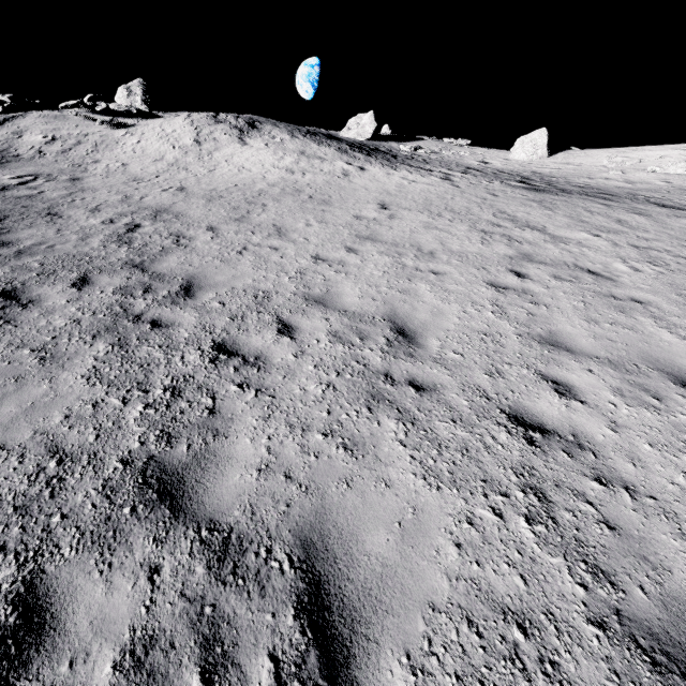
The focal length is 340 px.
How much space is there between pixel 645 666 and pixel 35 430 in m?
5.48

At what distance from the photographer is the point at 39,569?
2.50 metres

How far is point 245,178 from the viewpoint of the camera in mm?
15961

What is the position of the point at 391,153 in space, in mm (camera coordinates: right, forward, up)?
(3781, 26594, 14668)

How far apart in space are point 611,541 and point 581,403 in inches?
76.1

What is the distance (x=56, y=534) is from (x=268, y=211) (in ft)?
35.3

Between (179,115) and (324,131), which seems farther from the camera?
(324,131)

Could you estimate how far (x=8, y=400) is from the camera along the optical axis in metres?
3.82

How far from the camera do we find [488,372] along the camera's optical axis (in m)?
4.96

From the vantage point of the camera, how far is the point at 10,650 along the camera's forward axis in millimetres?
2129

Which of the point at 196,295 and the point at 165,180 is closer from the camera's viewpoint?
the point at 196,295

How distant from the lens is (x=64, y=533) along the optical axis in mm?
2725

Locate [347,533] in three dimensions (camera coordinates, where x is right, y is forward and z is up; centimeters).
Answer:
(4, 291, -162)

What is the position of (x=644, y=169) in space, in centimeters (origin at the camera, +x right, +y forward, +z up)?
(1912, 2173, 1097)

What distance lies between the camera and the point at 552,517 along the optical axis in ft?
10.4

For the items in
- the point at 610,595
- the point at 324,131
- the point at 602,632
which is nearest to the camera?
the point at 602,632

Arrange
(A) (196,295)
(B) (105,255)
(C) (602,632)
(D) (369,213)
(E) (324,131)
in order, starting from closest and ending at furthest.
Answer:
(C) (602,632)
(A) (196,295)
(B) (105,255)
(D) (369,213)
(E) (324,131)

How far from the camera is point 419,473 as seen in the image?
347 centimetres

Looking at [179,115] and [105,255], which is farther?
[179,115]

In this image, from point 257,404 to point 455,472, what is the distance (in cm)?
232

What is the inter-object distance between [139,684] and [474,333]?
5558mm

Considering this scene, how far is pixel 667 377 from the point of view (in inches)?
199

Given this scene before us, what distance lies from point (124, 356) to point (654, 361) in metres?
7.88
